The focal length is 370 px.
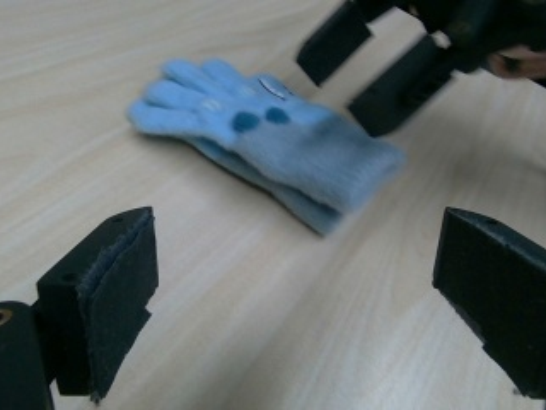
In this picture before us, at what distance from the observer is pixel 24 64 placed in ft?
0.645

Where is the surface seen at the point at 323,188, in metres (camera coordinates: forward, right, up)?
(0.167, 0.022, 0.007)

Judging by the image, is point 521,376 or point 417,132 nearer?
point 521,376

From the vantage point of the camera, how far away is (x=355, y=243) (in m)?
0.182

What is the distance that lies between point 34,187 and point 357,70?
0.243m

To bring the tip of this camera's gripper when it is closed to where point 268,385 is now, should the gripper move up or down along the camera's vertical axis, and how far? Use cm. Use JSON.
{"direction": "down", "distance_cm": 5.6}

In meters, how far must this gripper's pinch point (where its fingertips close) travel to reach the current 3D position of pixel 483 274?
0.052

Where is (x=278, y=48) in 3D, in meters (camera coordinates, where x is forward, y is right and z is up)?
(0.284, 0.004, 0.120)

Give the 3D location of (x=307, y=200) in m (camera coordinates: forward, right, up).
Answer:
(0.174, 0.016, 0.002)

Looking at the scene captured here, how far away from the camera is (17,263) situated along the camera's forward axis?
13.1 centimetres

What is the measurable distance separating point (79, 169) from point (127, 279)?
108mm

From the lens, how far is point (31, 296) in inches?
4.96

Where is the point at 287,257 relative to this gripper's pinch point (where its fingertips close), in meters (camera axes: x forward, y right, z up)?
(0.053, -0.001, -0.016)

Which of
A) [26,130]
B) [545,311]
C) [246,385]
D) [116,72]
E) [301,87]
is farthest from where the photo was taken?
[301,87]

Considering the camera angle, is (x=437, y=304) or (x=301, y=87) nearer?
(x=437, y=304)

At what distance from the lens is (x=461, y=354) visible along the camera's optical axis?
15.9cm

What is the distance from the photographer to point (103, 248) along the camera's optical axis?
0.072m

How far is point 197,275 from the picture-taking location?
0.486 feet

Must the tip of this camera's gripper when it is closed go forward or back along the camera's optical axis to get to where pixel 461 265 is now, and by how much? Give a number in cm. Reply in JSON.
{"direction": "back", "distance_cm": 2.8}

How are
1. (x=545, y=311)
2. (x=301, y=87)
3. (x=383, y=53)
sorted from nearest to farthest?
(x=545, y=311) < (x=301, y=87) < (x=383, y=53)

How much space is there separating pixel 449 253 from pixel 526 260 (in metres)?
0.020

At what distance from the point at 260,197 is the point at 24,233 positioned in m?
0.101

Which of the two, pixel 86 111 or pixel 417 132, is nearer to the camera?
pixel 86 111

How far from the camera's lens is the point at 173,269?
0.147 m

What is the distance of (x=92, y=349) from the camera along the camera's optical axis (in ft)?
0.213

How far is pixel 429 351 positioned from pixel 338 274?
48 millimetres

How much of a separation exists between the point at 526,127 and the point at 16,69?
37.3 centimetres
